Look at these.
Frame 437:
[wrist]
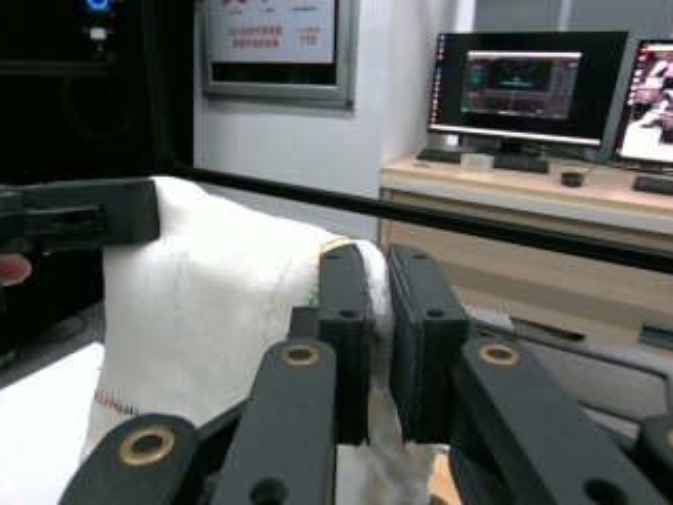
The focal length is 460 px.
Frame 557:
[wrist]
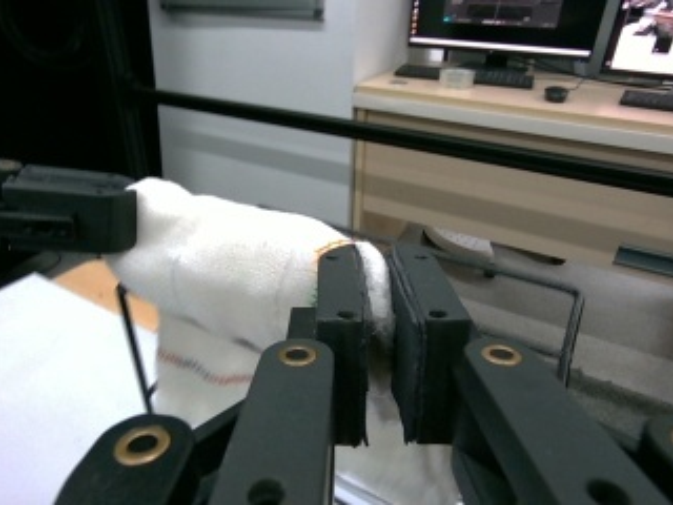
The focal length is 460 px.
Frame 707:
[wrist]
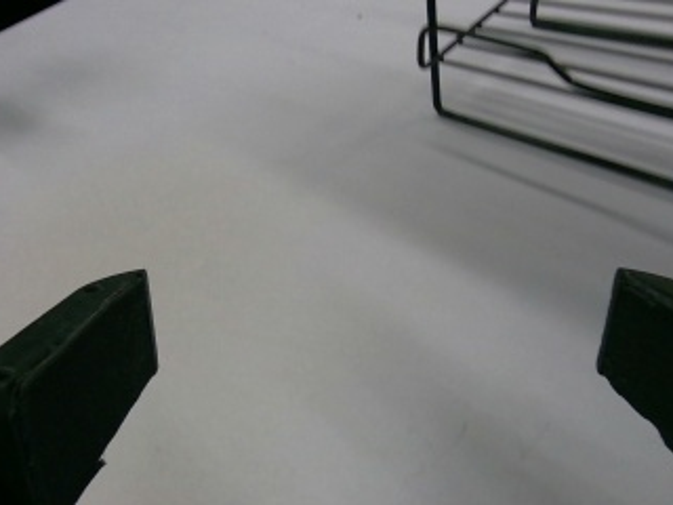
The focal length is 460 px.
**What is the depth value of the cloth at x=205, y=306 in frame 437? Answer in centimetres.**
About 15.1 cm

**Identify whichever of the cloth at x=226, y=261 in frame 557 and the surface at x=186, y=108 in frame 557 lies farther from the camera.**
The surface at x=186, y=108 in frame 557

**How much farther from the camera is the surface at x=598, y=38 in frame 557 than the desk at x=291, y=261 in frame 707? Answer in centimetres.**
116.2 cm

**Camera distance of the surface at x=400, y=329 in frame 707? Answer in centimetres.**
About 17.6 cm

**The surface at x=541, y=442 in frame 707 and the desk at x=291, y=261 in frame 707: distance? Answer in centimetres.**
About 12.0 cm

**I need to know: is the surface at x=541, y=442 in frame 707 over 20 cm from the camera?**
No

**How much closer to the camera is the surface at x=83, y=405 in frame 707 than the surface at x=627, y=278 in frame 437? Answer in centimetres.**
118.2 cm

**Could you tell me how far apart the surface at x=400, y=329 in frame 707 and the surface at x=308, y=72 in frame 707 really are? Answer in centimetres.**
About 21.0 cm

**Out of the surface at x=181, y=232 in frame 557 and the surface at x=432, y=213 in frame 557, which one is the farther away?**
The surface at x=432, y=213 in frame 557

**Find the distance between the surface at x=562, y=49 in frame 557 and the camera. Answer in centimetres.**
About 143.0 cm

